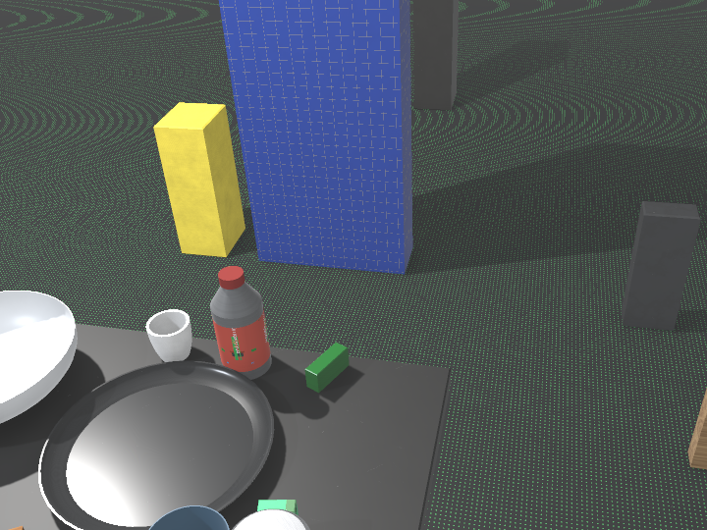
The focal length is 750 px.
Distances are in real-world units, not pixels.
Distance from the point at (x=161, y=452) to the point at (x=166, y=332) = 0.195 metres
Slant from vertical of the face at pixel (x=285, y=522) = 90°
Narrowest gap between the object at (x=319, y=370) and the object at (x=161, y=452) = 0.056 metres
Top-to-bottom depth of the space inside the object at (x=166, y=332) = 0.050 metres
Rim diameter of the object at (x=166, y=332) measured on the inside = 0.047 metres
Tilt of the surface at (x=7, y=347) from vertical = 66°
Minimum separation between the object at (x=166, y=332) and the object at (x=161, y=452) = 0.013 metres
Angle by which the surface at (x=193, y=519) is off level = 90°
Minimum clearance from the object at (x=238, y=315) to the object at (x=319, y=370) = 0.061 metres
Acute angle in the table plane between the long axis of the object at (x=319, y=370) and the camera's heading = 40°
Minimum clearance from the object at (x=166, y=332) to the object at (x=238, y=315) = 0.042 metres
